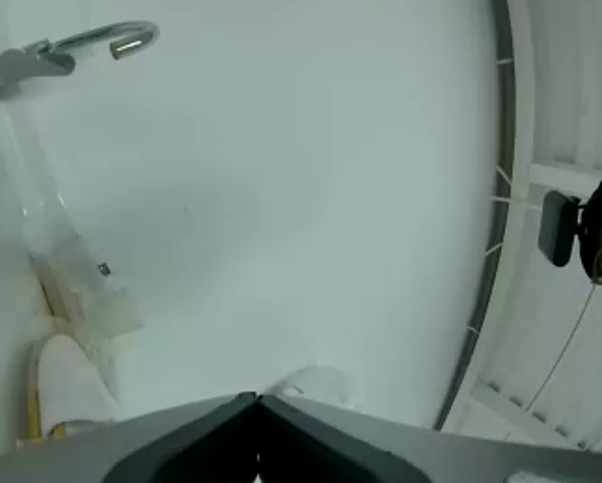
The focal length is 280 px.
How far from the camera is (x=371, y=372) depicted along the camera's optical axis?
113.7 centimetres

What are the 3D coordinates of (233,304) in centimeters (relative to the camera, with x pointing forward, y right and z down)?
(65.3, -16.0, 15.3)

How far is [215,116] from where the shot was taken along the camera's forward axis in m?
0.508

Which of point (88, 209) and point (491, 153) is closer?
point (88, 209)

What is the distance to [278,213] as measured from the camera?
2.160 ft

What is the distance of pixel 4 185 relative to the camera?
0.266 m

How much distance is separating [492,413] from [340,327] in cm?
183.9

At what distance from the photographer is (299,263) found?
29.05 inches

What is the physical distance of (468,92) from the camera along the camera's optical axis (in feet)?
3.394

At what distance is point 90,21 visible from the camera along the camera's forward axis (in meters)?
0.321

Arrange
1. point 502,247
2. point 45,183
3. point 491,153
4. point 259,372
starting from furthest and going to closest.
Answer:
1. point 502,247
2. point 491,153
3. point 259,372
4. point 45,183

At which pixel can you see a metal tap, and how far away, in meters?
(62,58), 0.251 meters

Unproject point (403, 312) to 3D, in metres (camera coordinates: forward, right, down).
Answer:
(1.138, 0.431, 0.289)

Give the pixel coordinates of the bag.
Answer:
(81, 303)

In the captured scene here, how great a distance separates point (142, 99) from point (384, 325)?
107.0 cm

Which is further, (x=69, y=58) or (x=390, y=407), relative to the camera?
(x=390, y=407)

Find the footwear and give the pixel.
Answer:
(62, 386)

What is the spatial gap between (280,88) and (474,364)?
7.028 ft

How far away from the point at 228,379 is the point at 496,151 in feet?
5.270

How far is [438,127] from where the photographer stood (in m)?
0.957
